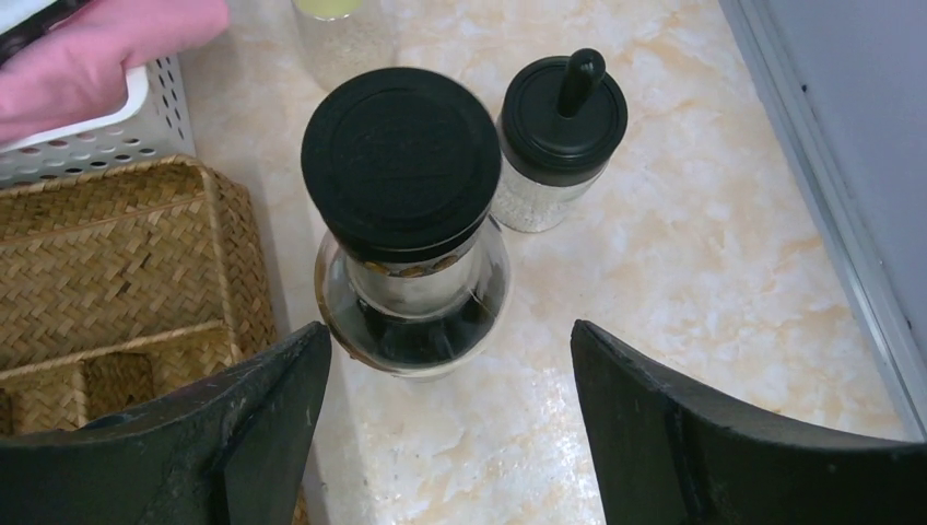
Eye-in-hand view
[INFO] the brown woven tray seen at (137, 298) axial distance ahead of gripper: 10.5 cm
[INFO] the white basket seen at (145, 131) axial distance ahead of gripper: 15.7 cm
[INFO] lateral correction for the white basket seen at (145, 131): left
[INFO] the brown woven tray seen at (137, 298) L/R of the gripper: left
